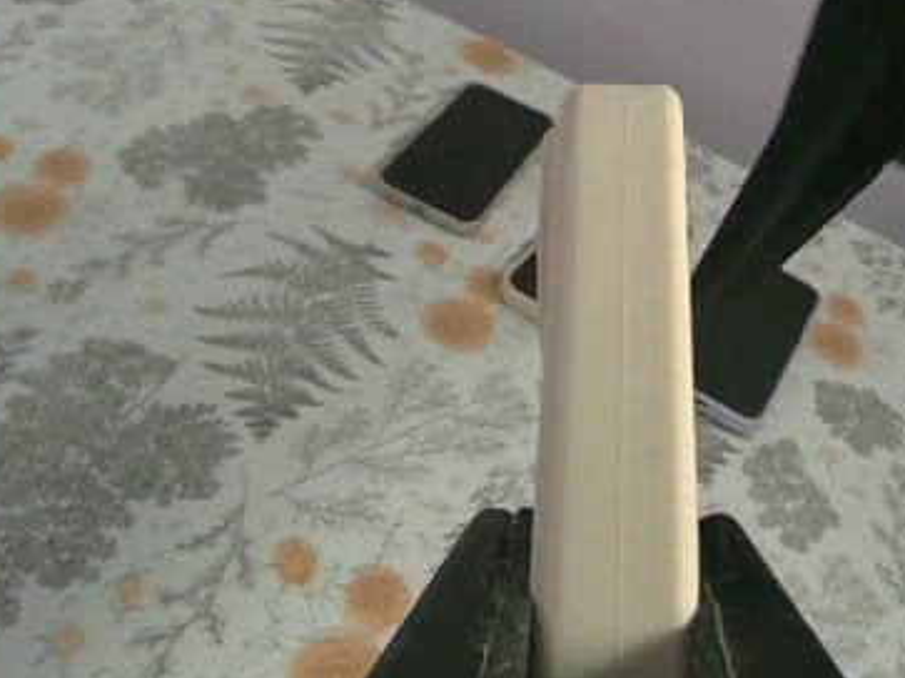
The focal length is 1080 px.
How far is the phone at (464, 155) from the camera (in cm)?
76.1
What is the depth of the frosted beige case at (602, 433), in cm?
8.4
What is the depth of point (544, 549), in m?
0.078
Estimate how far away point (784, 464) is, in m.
0.604
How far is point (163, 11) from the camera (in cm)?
75.2
